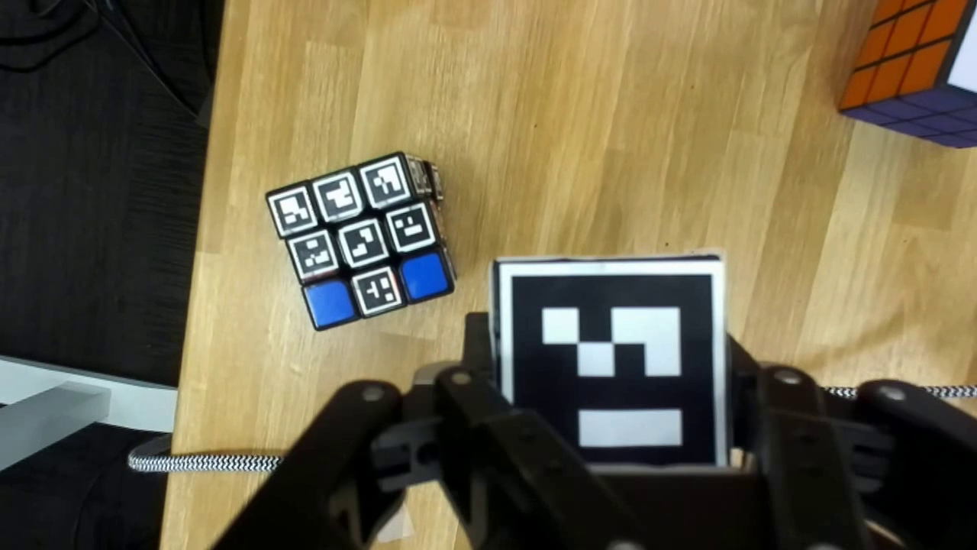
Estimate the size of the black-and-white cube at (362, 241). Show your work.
Physical size ≈ 1.6 cm
Opposite edges: (356, 221), (369, 264)
Apparent size = √((369 - 356)² + (264 - 221)²) = 45 px
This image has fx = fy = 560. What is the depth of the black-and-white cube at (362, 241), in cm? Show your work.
Distance from the camera = focal length · physical size / apparent size = 560 · 1.6 / 45 = 19.9 cm
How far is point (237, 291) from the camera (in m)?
0.265
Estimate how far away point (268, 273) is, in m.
0.264
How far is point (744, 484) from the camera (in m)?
0.094
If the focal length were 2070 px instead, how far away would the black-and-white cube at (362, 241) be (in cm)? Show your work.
Distance from the camera = focal length · physical size / apparent size = 2070 · 1.6 / 45 = 73.6 cm
